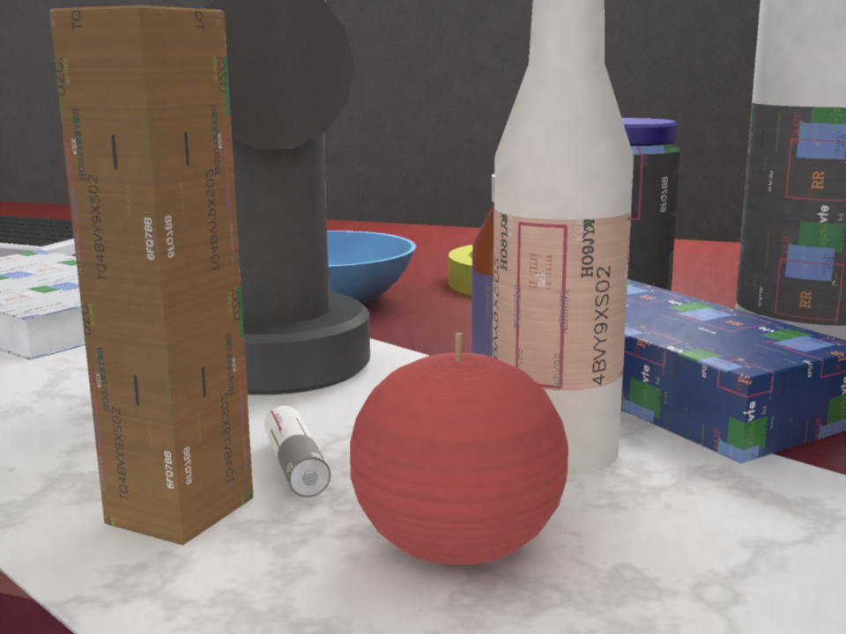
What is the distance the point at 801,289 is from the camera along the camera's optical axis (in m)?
0.516

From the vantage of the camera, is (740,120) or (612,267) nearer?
(612,267)

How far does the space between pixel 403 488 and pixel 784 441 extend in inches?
8.57

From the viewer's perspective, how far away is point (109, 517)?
1.252ft

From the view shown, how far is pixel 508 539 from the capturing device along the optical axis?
32.7 cm

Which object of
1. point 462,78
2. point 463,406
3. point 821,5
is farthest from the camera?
point 462,78

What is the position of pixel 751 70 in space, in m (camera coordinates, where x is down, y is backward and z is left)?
(-0.233, -0.901, -0.309)

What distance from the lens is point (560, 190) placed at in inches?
15.46

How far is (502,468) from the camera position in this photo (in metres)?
0.317

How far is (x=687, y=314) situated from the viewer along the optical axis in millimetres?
528

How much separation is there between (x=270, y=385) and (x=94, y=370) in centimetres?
16.5

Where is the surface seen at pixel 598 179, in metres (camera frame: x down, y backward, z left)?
(-0.057, -0.393, -0.072)

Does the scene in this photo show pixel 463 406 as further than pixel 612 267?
No

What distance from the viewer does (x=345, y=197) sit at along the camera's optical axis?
108.0cm

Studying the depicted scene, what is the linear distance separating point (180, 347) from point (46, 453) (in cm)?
14.5

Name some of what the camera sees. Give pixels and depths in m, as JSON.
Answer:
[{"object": "box", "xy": [729, 375], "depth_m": 0.434}]

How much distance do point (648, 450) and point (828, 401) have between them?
9.1cm

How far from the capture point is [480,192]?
102.3cm
